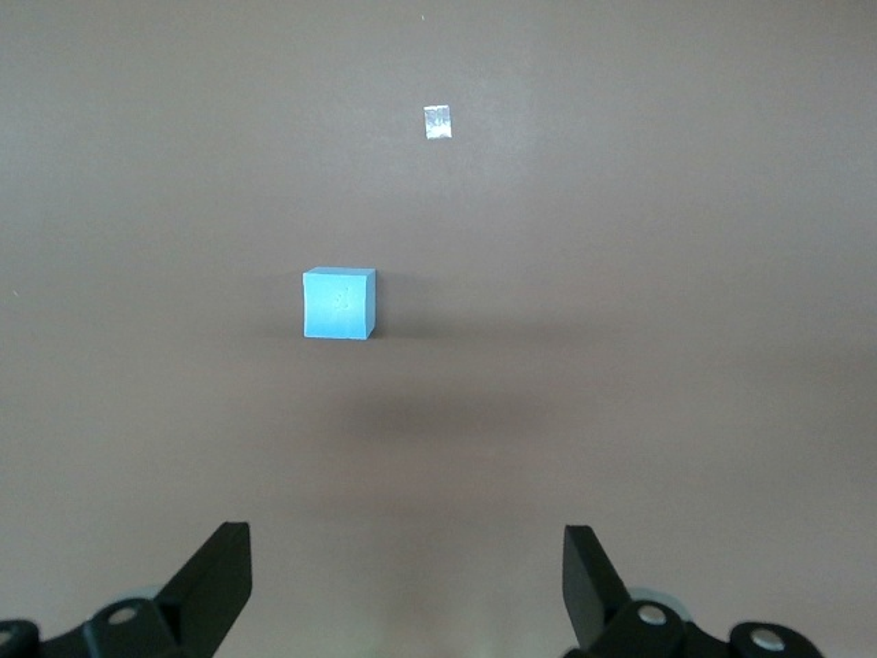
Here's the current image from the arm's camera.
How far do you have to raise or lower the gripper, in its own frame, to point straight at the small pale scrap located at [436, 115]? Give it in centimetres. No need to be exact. The up/down move of the end effector in its own frame that lines it up with the small pale scrap located at [436, 115] is 24 centimetres up.
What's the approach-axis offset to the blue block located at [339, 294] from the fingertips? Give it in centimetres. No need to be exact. For the fingertips to be even with the blue block located at [339, 294], the arm must advance 34 centimetres.
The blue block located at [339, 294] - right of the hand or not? no
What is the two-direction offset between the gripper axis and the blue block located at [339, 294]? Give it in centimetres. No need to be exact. To line the gripper up with the blue block located at [339, 294] in its own frame, it should move 9 centimetres left and 7 centimetres up.
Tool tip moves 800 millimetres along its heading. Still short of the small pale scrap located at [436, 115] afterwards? no
